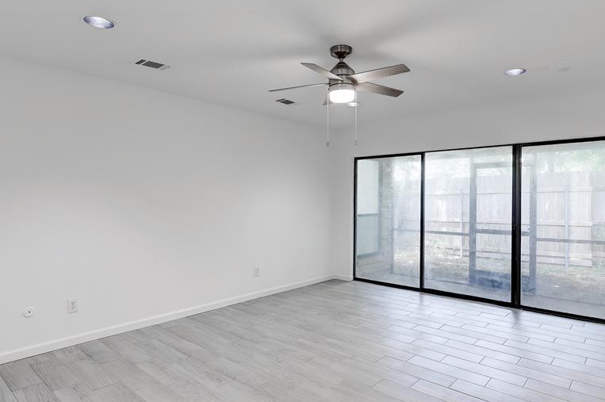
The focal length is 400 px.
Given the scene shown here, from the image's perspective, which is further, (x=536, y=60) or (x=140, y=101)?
(x=140, y=101)

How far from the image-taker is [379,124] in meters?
6.12

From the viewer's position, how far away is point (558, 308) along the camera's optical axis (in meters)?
4.57

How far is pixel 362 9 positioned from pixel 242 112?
3032mm

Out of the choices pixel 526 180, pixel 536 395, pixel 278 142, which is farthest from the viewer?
pixel 278 142

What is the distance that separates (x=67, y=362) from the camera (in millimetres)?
3387

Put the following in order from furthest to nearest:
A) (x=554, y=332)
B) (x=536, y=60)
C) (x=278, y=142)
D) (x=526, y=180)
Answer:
(x=278, y=142) > (x=526, y=180) > (x=554, y=332) > (x=536, y=60)

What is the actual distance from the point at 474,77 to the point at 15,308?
464 cm

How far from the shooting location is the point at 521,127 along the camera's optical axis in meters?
4.76

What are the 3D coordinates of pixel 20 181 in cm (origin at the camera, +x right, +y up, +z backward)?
(-241, 17, -351)

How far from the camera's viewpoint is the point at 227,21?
2710 mm

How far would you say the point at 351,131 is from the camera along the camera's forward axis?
6.51 m

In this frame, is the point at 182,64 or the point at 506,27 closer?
the point at 506,27

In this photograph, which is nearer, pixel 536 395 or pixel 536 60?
pixel 536 395

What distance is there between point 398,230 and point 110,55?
4.44 m

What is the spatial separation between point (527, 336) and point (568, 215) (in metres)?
1.61

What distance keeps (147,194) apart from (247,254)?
162 cm

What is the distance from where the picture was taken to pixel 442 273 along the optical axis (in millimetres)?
5612

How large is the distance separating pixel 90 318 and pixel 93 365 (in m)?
0.72

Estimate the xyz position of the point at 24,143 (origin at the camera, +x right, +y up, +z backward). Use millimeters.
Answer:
(-2384, 492, -3532)

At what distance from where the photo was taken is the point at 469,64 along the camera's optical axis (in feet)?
11.4

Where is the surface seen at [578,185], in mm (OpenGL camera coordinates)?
(3171, 173, -4450)

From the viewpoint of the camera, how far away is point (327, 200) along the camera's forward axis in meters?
6.71
